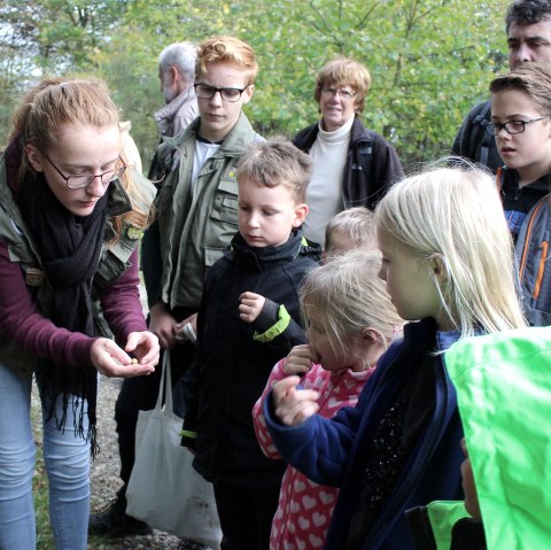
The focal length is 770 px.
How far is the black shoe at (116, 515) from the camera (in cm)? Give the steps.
Edge pixels: (88, 529), (152, 529)
Physical size across the view ≈ 29.2 cm
Size in the image = 152 - 88 = 64 px
Distance = focal length × physical size / size in the image = 770 × 29.2 / 64 = 351.3 cm
